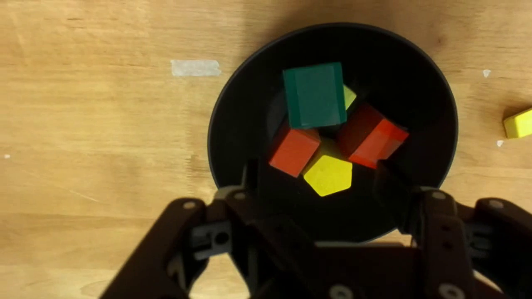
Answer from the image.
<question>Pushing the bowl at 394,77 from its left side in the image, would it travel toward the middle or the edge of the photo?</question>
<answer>The edge</answer>
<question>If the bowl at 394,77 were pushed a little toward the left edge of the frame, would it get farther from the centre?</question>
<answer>No</answer>
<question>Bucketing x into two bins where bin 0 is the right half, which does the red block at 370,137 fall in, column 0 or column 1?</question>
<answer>Column 0</answer>
